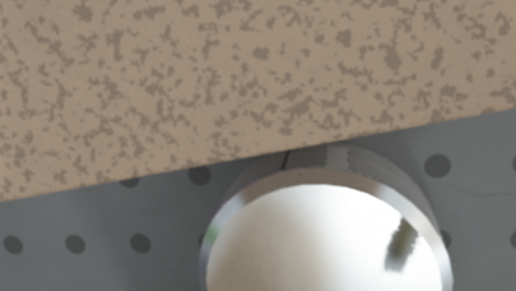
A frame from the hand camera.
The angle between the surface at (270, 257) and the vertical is 90 degrees.
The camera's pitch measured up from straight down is 21 degrees.
